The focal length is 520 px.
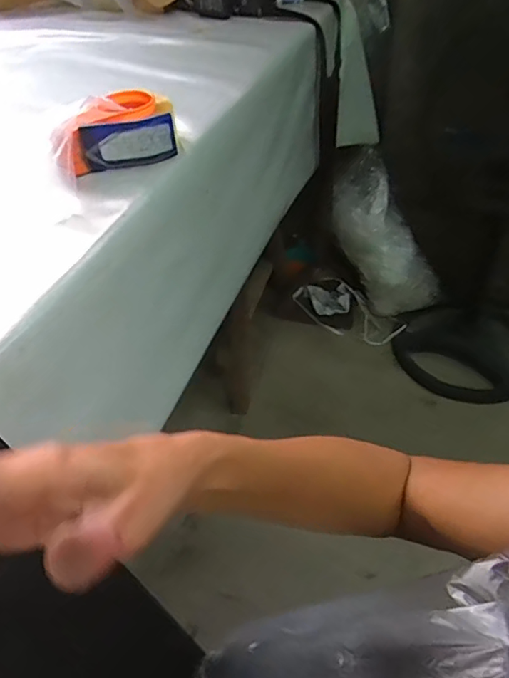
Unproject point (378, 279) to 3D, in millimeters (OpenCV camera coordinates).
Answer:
(391, -188, 1655)

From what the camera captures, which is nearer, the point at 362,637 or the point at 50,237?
the point at 362,637

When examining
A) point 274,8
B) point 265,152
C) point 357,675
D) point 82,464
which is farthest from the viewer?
point 274,8

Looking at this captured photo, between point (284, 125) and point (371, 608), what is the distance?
99.7cm

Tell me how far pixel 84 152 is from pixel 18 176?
0.098 metres

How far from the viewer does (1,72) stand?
1.079 metres

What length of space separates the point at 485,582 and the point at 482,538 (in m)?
0.029

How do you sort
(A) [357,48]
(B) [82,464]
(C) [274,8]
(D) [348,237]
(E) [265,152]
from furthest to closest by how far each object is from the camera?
(D) [348,237] → (A) [357,48] → (C) [274,8] → (E) [265,152] → (B) [82,464]

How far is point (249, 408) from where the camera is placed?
140.7 centimetres

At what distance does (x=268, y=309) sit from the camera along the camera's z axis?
1715 mm

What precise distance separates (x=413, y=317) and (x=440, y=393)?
29.0 cm

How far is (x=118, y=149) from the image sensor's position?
2.170 feet

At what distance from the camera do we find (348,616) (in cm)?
33.8

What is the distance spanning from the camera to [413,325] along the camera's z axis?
161.7 centimetres

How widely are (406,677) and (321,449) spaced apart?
5.33 inches

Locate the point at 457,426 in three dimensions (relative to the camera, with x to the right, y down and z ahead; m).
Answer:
(0.544, 0.234, 1.403)

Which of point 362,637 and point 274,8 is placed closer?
point 362,637

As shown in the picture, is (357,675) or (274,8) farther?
(274,8)

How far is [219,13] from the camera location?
48.55 inches

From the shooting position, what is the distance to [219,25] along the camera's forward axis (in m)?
1.147

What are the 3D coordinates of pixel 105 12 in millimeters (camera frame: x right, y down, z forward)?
(-382, -836, 1338)

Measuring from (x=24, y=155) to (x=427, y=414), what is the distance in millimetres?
1105

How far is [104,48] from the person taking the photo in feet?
3.601
